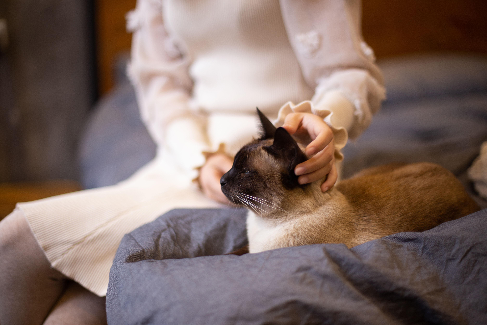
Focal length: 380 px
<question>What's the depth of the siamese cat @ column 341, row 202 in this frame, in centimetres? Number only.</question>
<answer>50.6</answer>
